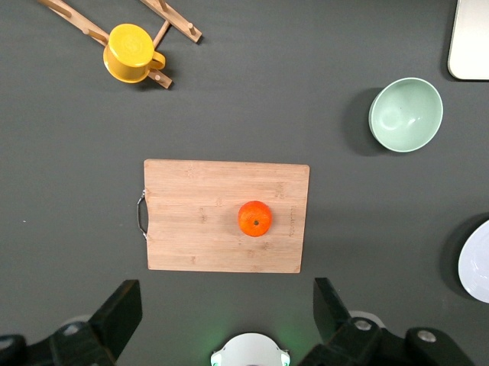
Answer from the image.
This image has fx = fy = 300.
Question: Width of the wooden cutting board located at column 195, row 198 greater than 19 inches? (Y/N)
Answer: N

